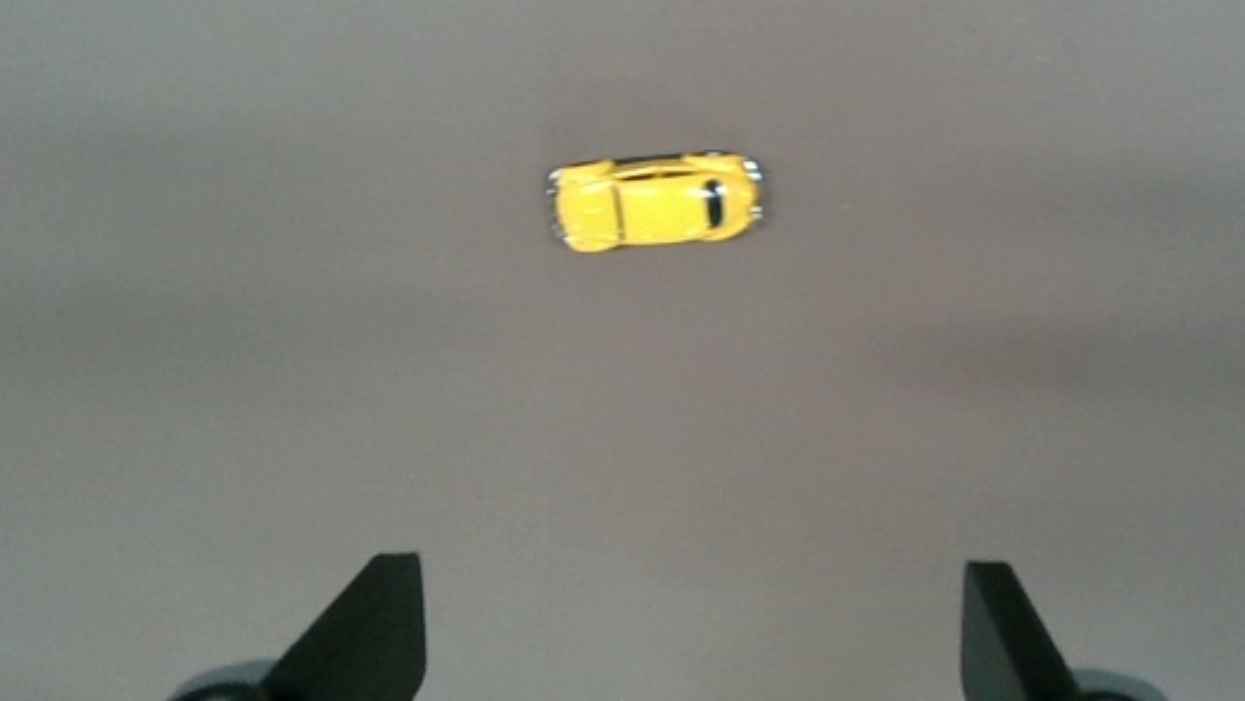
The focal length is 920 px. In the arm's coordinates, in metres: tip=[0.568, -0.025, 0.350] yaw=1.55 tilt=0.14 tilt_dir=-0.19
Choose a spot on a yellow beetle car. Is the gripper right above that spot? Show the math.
Yellow beetle car: at (647, 200)
Where the gripper would land: (749, 200)
Offset right in the picture ≈ -0.052 m
Offset up in the picture ≈ 0.003 m
Picture right, in the arm's axes = (cos(yaw), sin(yaw)) = (cos(1.55), sin(1.55)) = (0.021, 1.000)
Picture up, in the arm's axes = (-sin(yaw), cos(yaw)) = (-1.000, 0.021)
Move = offset right × picture right + offset up × picture up = -0.052 × (0.021, 1.000) + 0.003 × (-1.000, 0.021) = (-0.004, -0.052) m
Target = tip + move = (0.568, -0.025) + (-0.004, -0.052) = (0.564, -0.077) m
Distance to move = √((-0.004)² + (-0.052)²) = 0.052 m
Lined up (within 0.02 m)? 0.052 ≥ 0.02, so no
